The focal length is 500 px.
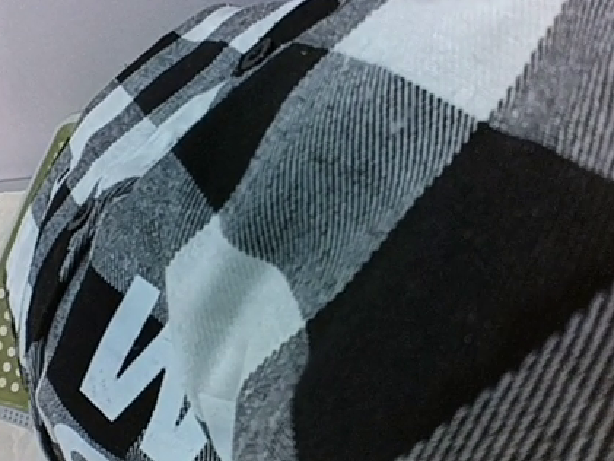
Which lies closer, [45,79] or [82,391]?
[82,391]

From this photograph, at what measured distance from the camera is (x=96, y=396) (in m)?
0.109

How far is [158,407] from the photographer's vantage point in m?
0.104

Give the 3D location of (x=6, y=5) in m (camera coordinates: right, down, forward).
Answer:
(-0.249, -0.190, 0.334)

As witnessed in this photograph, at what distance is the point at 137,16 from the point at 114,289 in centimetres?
30.2

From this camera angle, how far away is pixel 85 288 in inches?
4.47

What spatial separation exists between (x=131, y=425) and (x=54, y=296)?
1.79 inches

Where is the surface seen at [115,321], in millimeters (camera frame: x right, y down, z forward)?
(-45, 21, 110)

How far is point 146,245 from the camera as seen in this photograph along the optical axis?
10.9 cm

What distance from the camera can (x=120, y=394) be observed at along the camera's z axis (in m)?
0.107

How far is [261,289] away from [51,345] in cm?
7.0

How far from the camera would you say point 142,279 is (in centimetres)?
10.8

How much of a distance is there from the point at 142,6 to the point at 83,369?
30.7cm

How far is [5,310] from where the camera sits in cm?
38.2

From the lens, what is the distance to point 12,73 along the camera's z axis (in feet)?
1.343

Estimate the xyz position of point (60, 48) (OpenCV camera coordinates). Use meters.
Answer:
(-0.213, -0.160, 0.378)

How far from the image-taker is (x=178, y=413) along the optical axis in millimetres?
102

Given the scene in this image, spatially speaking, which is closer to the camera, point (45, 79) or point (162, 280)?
point (162, 280)

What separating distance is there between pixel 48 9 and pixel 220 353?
14.62 inches
